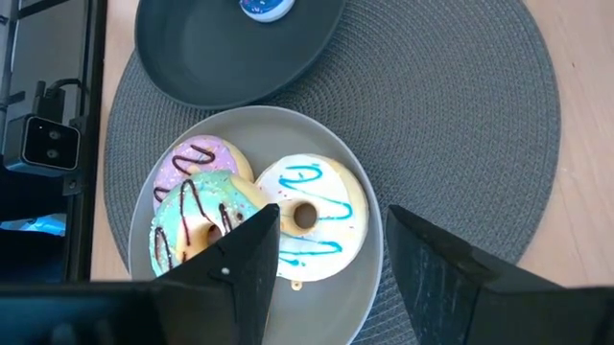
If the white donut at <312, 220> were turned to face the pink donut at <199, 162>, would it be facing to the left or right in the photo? left
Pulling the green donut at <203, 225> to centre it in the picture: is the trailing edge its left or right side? left
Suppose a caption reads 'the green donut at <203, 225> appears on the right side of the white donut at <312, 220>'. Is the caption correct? no
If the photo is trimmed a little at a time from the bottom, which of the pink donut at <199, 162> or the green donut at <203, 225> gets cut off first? the green donut
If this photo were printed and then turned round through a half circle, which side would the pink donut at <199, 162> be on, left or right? right
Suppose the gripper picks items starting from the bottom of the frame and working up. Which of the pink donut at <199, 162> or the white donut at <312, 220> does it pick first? the white donut
